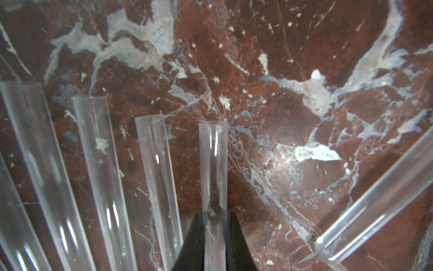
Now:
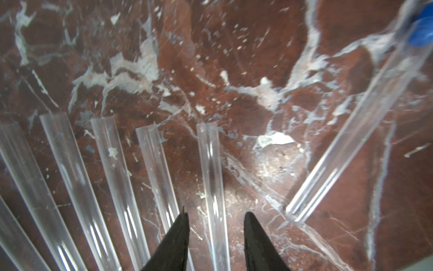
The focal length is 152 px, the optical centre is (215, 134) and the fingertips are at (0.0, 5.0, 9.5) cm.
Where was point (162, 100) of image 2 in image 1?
[174, 83]
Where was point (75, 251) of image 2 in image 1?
[44, 260]
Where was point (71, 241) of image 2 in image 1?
[39, 249]
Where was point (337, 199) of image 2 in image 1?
[381, 235]
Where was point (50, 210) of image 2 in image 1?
[14, 208]
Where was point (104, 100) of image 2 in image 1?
[95, 73]
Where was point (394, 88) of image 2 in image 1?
out of view
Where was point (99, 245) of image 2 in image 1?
[75, 257]
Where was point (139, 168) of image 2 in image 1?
[135, 168]
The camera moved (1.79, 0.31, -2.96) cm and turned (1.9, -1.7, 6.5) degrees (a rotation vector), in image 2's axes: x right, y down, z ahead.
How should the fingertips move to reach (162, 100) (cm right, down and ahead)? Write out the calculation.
Same point in image 1: (174, 83)
Lens distortion: small
Without the rotation = (174, 83) rotated by (-1.9, 1.7, -6.5) degrees = (174, 94)
Parallax in x = 174 - 162 = 12 px
Pixels from centre = 174 - 215 = -41 px
Depth = (focal length * move right - pixels from centre * move ahead) / parallax = (152 * 1.79 - (-41) * (-2.96)) / 12 = (272.08 - 121.36) / 12 = 150.72 / 12 = 12.6 cm
Right of the camera ~ -4.4 cm
Down from the camera ~ -2.6 cm
From the fingertips = (right, down, depth) - fingertips = (-4.4, -2.6, 12.6) - (0.0, 5.0, 9.5) = (-4.4, -7.6, 3.1) cm
Between the fingers? no
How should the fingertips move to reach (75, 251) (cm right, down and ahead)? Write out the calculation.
Same point in image 1: (44, 260)
Lens distortion: small
Without the rotation = (44, 260) rotated by (-1.9, 1.7, -6.5) degrees = (64, 283)
Parallax in y = 283 - 251 = 32 px
Pixels from centre = 283 - 134 = 149 px
Depth = (focal length * move down - pixels from centre * move ahead) / parallax = (152 * 0.31 - 149 * (-2.96)) / 32 = (47.12 - (-441.04)) / 32 = 488.16 / 32 = 15.3 cm
Right of the camera ~ -14.2 cm
Down from the camera ~ 11.0 cm
From the fingertips = (right, down, depth) - fingertips = (-14.2, 11.0, 15.3) - (0.0, 5.0, 9.5) = (-14.2, 6.0, 5.8) cm
Between the fingers? no
